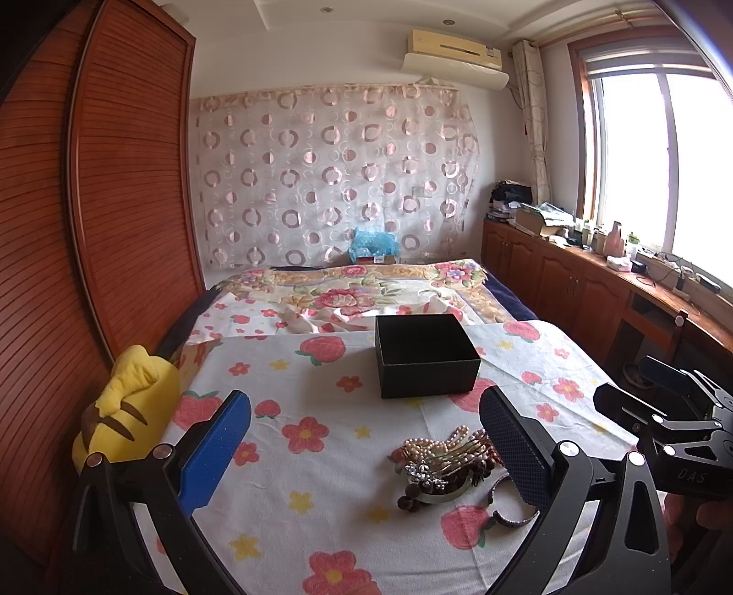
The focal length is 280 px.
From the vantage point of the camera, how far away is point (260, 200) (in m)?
1.941

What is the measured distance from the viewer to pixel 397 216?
2.158 metres

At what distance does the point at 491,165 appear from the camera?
2.005 metres

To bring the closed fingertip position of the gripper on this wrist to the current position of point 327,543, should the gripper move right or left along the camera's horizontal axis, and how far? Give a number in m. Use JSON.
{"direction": "left", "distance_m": 0.034}

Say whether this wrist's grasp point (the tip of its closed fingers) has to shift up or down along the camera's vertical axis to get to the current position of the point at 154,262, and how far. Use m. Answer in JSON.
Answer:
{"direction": "up", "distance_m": 0.222}

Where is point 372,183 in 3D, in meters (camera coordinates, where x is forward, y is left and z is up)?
(2.019, -0.047, 0.985)

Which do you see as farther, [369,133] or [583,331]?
[369,133]

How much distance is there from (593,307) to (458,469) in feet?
4.881

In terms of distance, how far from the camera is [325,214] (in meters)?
2.071

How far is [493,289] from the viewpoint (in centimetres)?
133.7

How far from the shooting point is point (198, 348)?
0.561m

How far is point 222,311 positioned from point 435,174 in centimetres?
183.6

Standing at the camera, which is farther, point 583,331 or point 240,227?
point 240,227

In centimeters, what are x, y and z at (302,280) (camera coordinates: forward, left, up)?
(145.2, 33.6, 16.2)

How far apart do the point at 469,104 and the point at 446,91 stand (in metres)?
0.228

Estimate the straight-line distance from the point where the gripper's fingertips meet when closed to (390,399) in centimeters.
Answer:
24.0

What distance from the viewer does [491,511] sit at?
7.93 inches

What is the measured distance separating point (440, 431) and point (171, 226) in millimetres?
1220

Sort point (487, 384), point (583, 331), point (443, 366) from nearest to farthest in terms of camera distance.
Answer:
1. point (443, 366)
2. point (487, 384)
3. point (583, 331)

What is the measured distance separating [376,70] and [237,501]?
2.481 metres

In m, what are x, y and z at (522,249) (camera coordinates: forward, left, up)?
(1.761, -1.120, 0.442)

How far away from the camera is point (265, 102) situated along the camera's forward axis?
1595 millimetres

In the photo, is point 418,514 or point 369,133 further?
point 369,133

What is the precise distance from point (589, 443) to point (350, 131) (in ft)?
7.251

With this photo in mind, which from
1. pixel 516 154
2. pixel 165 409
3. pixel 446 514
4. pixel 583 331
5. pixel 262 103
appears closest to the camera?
pixel 446 514

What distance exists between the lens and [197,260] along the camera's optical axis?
1.213 metres

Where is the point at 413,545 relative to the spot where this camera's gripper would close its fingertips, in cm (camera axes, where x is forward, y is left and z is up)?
(4.9, -4.1, -16.9)
